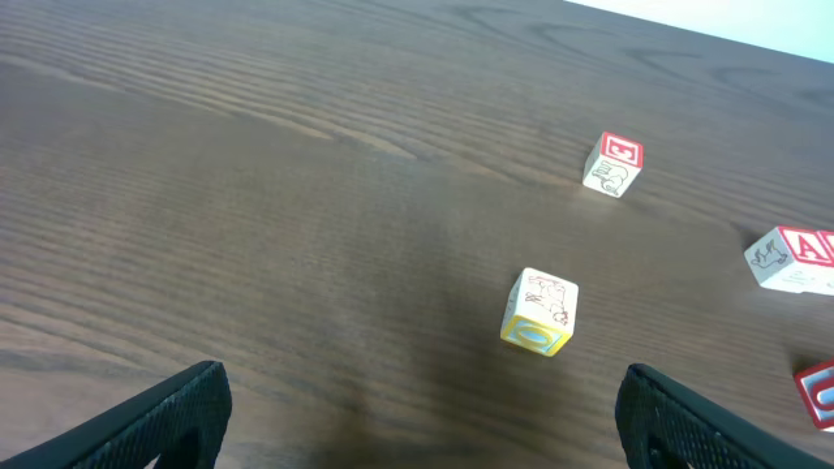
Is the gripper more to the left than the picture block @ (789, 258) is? Yes
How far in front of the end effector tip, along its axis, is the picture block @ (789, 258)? Roughly 16.0 centimeters.
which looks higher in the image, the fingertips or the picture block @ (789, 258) The picture block @ (789, 258).
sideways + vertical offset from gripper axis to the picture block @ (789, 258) Right by 23.3 centimeters, down by 5.7 centimeters.
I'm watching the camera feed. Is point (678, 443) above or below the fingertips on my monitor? Below.
